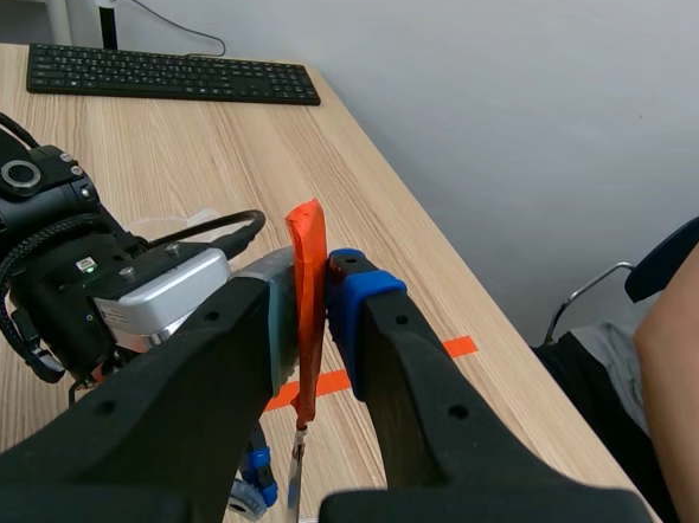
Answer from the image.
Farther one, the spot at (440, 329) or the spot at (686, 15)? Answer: The spot at (686, 15).
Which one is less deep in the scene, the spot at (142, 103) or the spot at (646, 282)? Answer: The spot at (142, 103).
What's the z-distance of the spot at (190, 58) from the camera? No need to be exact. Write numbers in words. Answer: Seven hundred fifty-seven millimetres.
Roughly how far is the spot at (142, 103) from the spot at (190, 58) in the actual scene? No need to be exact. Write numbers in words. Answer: One hundred forty-five millimetres.
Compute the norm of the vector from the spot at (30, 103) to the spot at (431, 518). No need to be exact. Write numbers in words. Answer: Seven hundred forty-one millimetres.
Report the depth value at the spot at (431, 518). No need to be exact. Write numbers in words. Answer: Forty-two millimetres.
